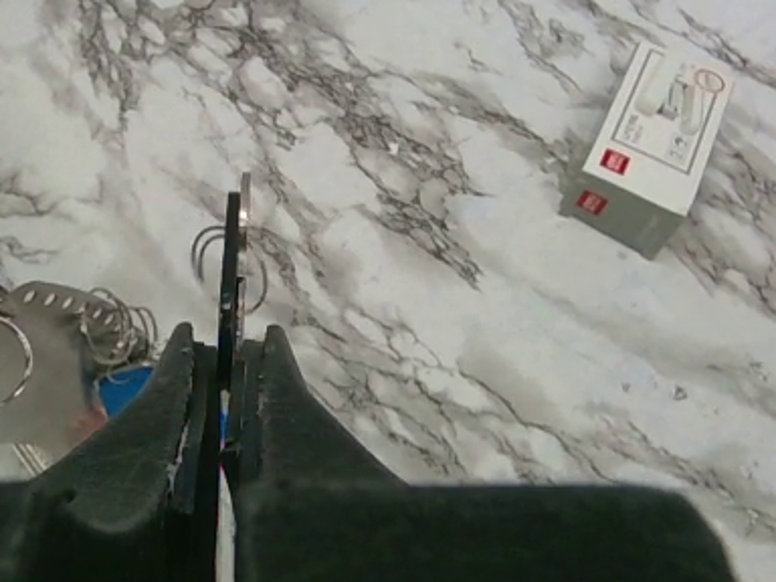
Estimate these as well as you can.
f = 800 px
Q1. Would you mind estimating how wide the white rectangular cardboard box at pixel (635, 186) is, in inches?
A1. 2.1

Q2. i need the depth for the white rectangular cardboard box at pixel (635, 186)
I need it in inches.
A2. 15.1

